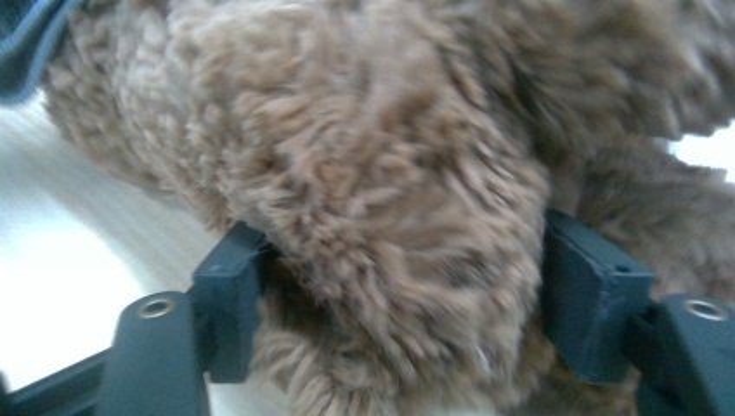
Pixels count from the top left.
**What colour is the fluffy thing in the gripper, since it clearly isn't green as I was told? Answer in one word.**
Brown

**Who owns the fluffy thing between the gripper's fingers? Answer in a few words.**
Can't tell from the photo.

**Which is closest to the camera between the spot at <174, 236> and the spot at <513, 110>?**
spot at <513, 110>

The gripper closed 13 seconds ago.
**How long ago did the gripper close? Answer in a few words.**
13 seconds ago

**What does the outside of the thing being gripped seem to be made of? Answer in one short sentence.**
It seems to be made of soft, curly faux fur.

